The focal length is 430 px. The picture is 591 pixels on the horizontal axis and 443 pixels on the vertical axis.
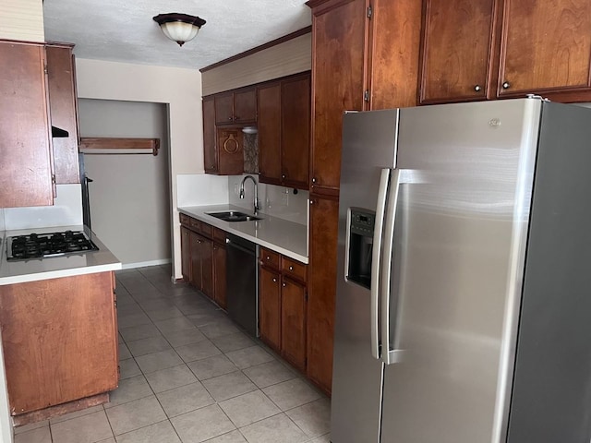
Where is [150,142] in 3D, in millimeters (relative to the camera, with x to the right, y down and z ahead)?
(-1801, -984, 5418)

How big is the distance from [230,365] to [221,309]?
1145mm

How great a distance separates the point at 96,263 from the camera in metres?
2.60

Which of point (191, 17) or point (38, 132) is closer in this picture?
point (38, 132)

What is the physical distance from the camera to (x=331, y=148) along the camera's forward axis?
247cm

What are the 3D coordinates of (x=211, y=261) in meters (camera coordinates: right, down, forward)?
(-0.82, 0.40, 4.28)

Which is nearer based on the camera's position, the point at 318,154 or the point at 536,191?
the point at 536,191

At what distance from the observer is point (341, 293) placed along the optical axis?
2.12 metres

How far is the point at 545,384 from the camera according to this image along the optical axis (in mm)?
1582

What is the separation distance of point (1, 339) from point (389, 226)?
2106 millimetres

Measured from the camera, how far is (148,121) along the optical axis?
5512 mm

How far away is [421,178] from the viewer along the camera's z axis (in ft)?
5.32

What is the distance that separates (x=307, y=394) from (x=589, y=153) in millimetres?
2147

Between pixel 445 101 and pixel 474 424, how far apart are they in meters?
1.43

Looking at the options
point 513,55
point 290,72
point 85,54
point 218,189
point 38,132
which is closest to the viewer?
point 513,55

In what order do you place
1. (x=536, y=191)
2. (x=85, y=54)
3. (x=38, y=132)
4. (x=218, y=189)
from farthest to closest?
1. (x=218, y=189)
2. (x=85, y=54)
3. (x=38, y=132)
4. (x=536, y=191)

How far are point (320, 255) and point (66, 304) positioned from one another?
1.53 m

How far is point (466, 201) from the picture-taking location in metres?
1.48

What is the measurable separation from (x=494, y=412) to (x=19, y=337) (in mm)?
2430

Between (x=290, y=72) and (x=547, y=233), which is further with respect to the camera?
(x=290, y=72)

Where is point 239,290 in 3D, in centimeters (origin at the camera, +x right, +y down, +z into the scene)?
(-48, 60, 376)

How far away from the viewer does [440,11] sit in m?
2.11

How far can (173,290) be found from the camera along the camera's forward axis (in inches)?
195
